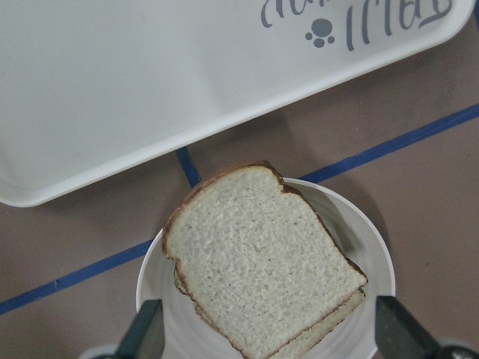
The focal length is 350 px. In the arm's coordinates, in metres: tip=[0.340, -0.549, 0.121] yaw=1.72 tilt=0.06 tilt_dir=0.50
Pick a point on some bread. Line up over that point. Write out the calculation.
Bread: at (262, 268)
Going straight down, the gripper lands at: (257, 252)
Gap right in the picture ≈ 0.003 m
Gap up in the picture ≈ -0.012 m
Picture right, in the arm's axes = (cos(yaw), sin(yaw)) = (cos(1.72), sin(1.72)) = (-0.149, 0.989)
Picture up, in the arm's axes = (-sin(yaw), cos(yaw)) = (-0.989, -0.149)
Move = gap right × picture right + gap up × picture up = 0.003 × (-0.149, 0.989) + (-0.012) × (-0.989, -0.149) = (0.011, 0.005) m
Goal = tip + move = (0.340, -0.549) + (0.011, 0.005) = (0.351, -0.544) m
Distance to move = √(0.011² + 0.005²) = 0.012 m
Lined up before the move (within 0.02 m)? 0.012 < 0.02, so yes
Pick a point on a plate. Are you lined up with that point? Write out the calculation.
Plate: at (190, 338)
Going straight down, the gripper lands at: (257, 252)
Gap right in the picture ≈ -0.054 m
Gap up in the picture ≈ -0.091 m
Picture right, in the arm's axes = (cos(yaw), sin(yaw)) = (cos(1.72), sin(1.72)) = (-0.149, 0.989)
Picture up, in the arm's axes = (-sin(yaw), cos(yaw)) = (-0.989, -0.149)
Move = gap right × picture right + gap up × picture up = -0.054 × (-0.149, 0.989) + (-0.091) × (-0.989, -0.149) = (0.098, -0.040) m
Goal = tip + move = (0.340, -0.549) + (0.098, -0.040) = (0.438, -0.589) m
Distance to move = √(0.098² + (-0.040)²) = 0.106 m
Lined up (within 0.02 m)? 0.106 ≥ 0.02, so no
